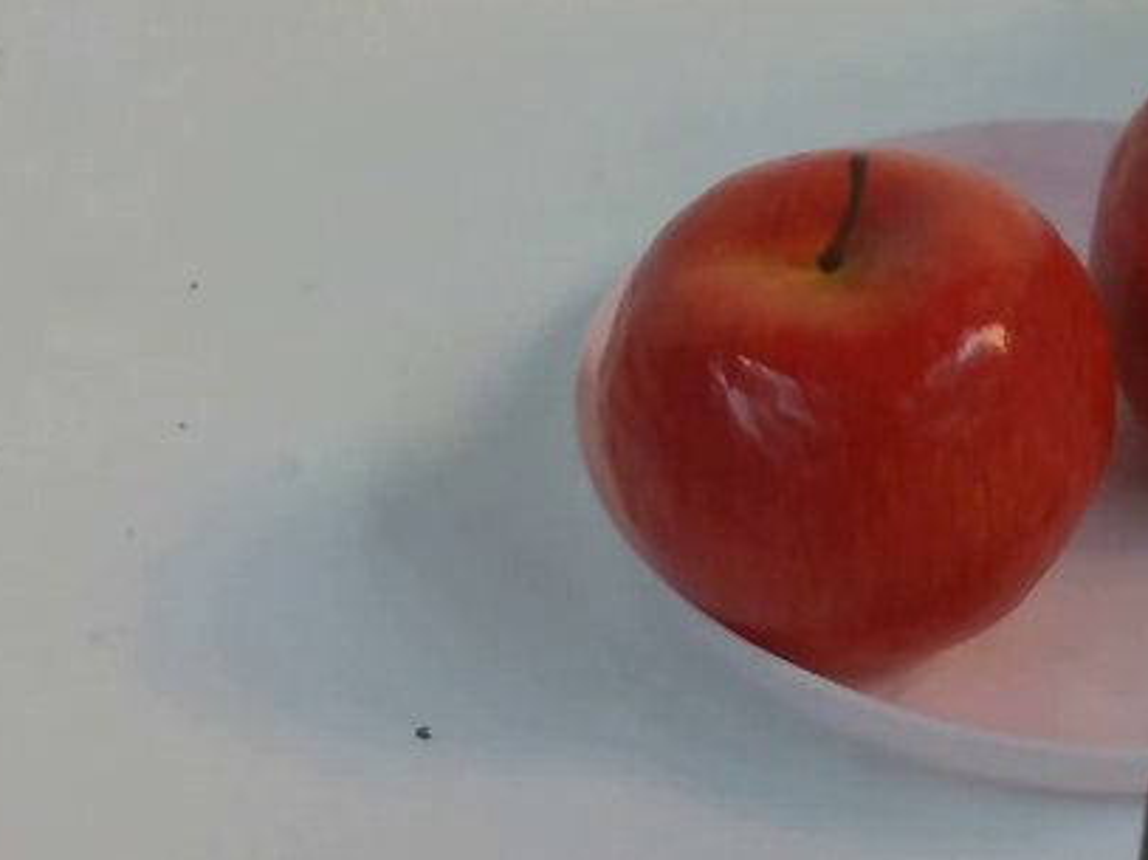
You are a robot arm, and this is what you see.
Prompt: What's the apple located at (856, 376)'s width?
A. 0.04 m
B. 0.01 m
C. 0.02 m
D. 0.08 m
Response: D. 0.08 m

